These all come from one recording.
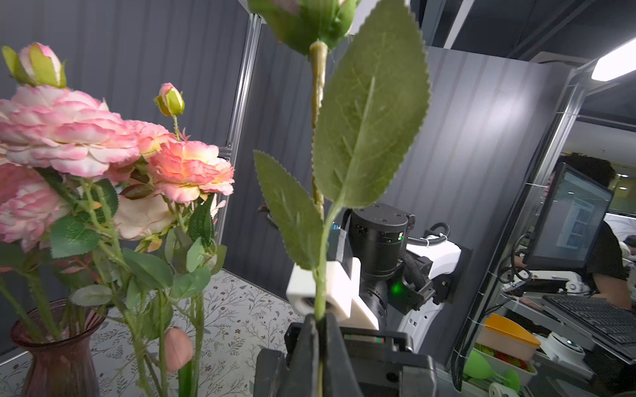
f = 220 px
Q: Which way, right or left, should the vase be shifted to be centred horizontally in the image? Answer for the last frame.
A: right
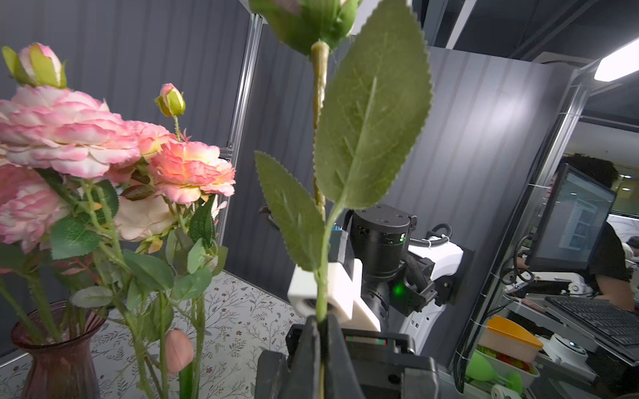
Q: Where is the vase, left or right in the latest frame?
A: left
